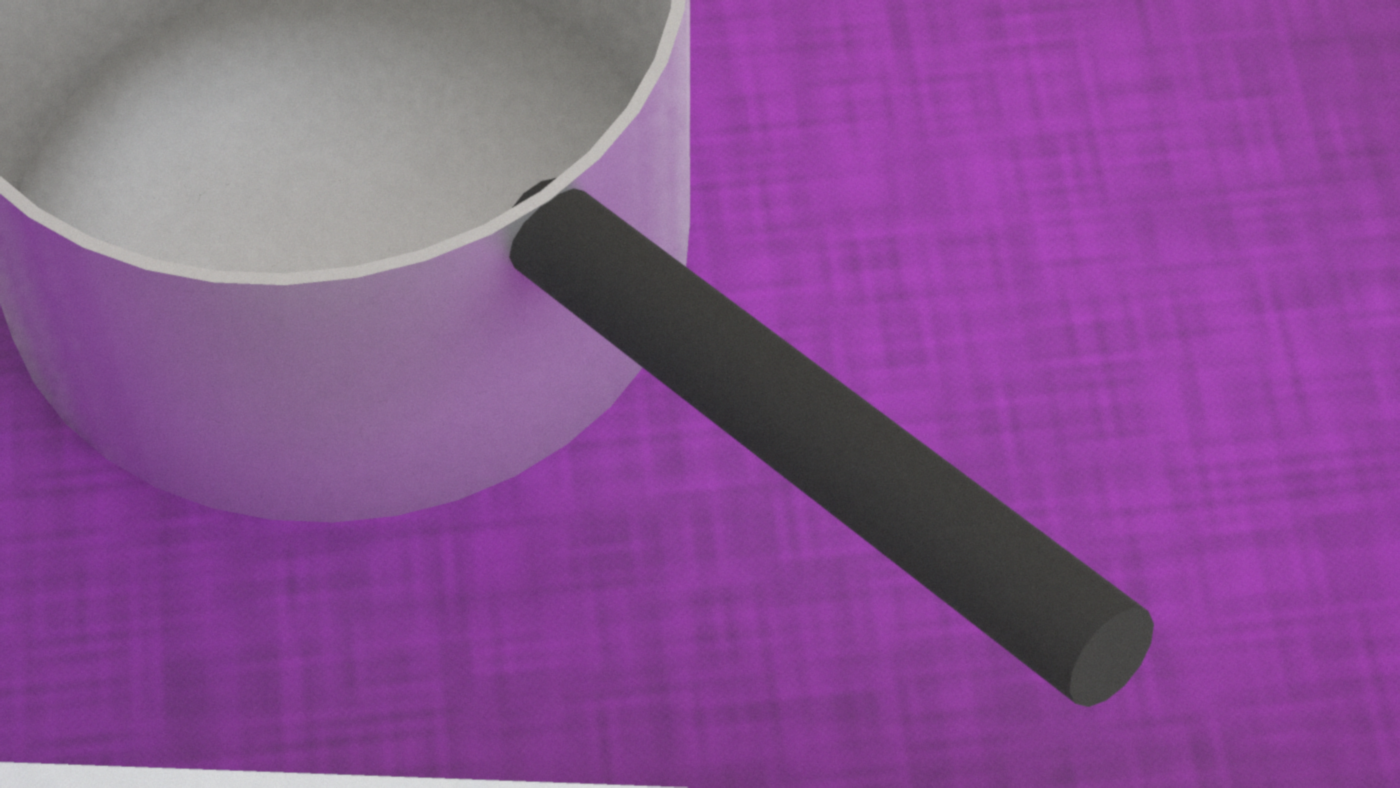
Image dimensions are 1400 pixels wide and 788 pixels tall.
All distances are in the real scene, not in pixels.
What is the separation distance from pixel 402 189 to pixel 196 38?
0.235 ft

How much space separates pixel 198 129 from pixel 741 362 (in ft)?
0.723

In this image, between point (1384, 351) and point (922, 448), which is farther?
point (1384, 351)

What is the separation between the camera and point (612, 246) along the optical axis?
0.793 m

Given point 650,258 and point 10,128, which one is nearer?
point 650,258

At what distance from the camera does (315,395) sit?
82.9cm

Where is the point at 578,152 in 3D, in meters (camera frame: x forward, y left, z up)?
(0.927, 0.029, 0.058)

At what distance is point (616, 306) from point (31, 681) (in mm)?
168

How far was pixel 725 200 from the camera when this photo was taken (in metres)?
0.923

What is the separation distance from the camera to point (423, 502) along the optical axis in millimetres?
873

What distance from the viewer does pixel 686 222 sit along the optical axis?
0.901 m

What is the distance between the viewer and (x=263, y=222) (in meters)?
0.917

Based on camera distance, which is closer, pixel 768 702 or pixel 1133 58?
pixel 768 702

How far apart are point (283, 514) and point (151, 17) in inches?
5.86

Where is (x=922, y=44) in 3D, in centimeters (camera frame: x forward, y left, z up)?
(94.8, -5.5, 8.6)

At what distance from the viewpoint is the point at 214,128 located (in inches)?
36.77

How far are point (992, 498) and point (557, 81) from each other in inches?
9.55

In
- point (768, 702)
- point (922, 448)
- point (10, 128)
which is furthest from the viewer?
point (10, 128)

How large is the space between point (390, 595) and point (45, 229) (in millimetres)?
119

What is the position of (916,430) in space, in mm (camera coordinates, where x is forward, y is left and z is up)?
(884, -50, -8)

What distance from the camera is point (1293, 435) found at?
2.887ft

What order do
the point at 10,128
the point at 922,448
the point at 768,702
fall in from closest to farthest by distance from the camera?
the point at 922,448
the point at 768,702
the point at 10,128

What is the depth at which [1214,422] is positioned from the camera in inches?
34.75
